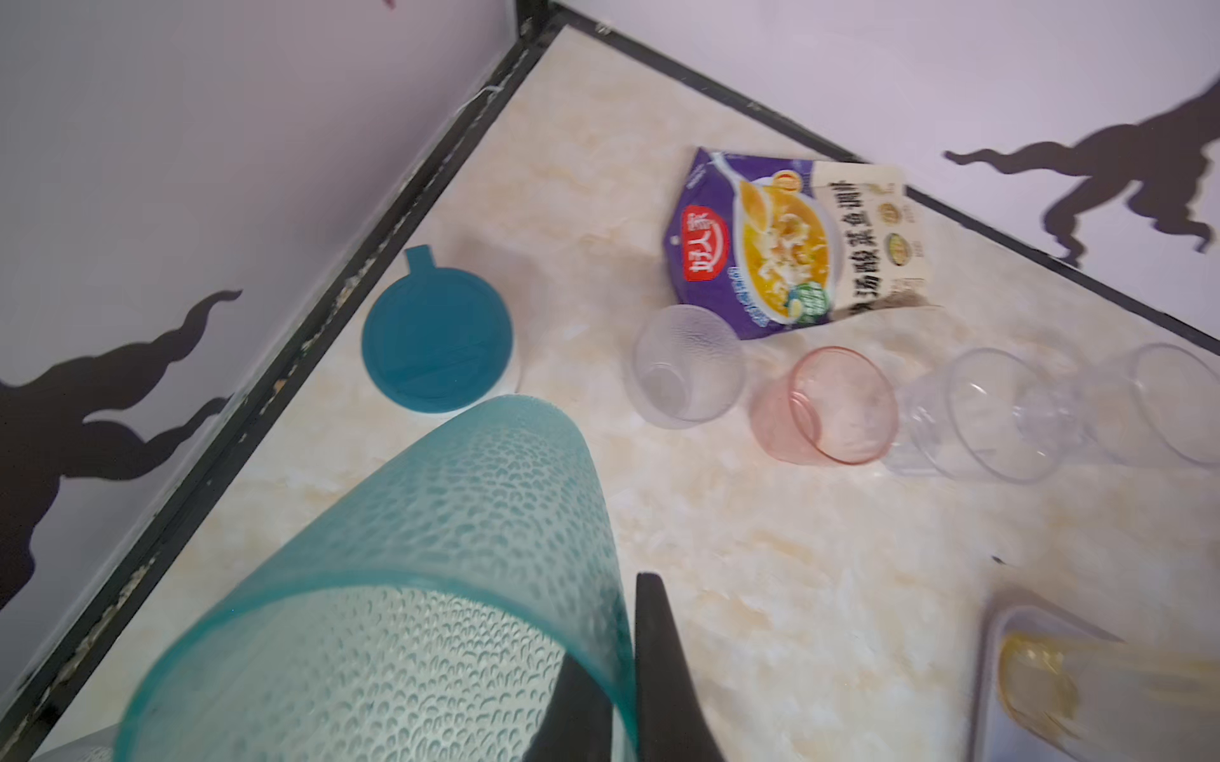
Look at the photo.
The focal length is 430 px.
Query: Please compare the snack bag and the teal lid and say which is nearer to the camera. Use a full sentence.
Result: Between the snack bag and the teal lid, the one that comes first in depth is the teal lid.
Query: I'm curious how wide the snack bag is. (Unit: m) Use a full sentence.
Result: The estimated width of the snack bag is 0.227 meters.
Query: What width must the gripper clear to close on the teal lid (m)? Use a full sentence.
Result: Width-wise, the teal lid comes in at 0.083 meters.
